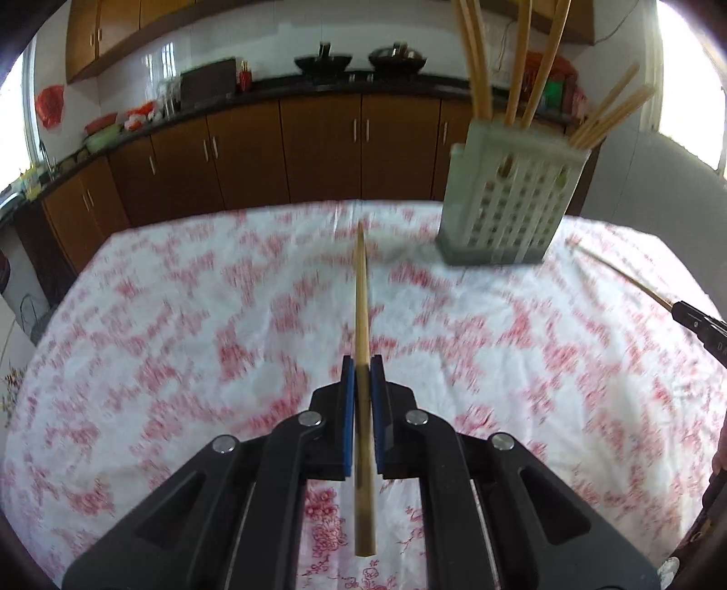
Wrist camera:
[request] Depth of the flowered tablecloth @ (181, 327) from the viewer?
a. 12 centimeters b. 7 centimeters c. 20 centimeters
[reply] c
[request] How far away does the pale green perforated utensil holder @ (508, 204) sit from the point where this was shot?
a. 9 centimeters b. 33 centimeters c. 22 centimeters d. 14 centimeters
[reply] c
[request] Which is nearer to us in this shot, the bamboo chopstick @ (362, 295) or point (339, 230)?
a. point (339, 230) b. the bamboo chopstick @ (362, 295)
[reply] b
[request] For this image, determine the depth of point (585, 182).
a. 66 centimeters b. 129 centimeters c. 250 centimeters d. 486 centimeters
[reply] b
